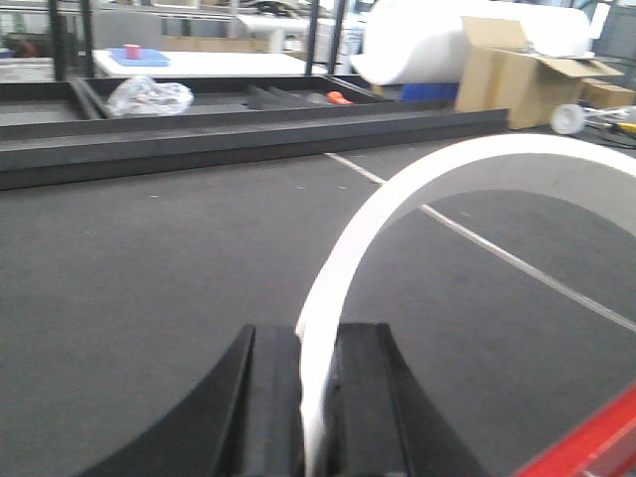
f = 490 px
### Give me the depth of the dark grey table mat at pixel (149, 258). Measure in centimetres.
77.6 centimetres.

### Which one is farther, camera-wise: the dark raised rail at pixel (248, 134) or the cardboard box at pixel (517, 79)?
The cardboard box.

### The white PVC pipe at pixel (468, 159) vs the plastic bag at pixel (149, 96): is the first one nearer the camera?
Yes.

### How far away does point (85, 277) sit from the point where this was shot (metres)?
0.719 metres.

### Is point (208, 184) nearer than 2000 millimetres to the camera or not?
Yes.

